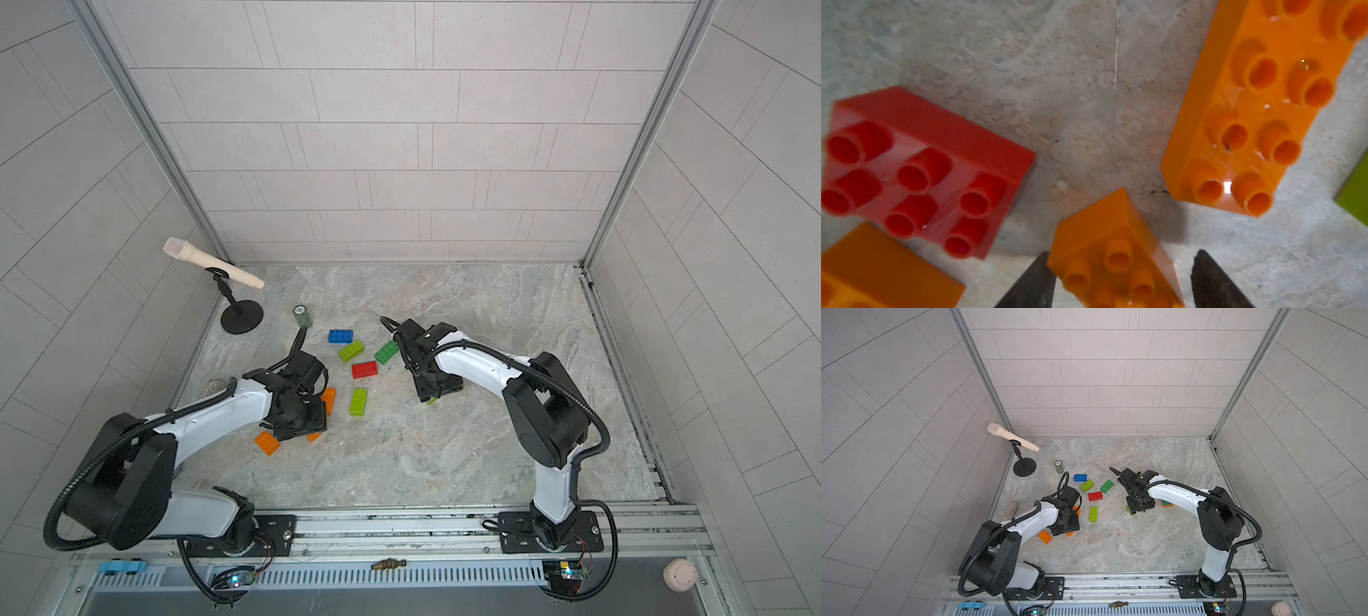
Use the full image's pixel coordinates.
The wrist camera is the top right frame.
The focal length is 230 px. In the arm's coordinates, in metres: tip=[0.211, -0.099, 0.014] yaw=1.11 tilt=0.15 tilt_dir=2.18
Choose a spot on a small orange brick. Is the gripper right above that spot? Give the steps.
Small orange brick: at (1110, 225)
Spot straight below the gripper: (1124, 258)
Error right in the picture: about -0.006 m
Error up in the picture: about 0.025 m
Picture right, in the arm's axes = (cos(yaw), sin(yaw)) = (cos(1.11), sin(1.11)) = (0.445, 0.896)
Picture up, in the arm's axes = (-sin(yaw), cos(yaw)) = (-0.896, 0.445)
Move = error right * picture right + error up * picture up = -0.006 * (0.445, 0.896) + 0.025 * (-0.896, 0.445) = (-0.025, 0.006) m
Target = tip + move = (0.211, -0.099) + (-0.025, 0.006) = (0.186, -0.093) m
Length of the move = sqrt((-0.025)^2 + 0.006^2) = 0.026 m
Lined up (within 0.02 m)? 0.026 >= 0.02, so no
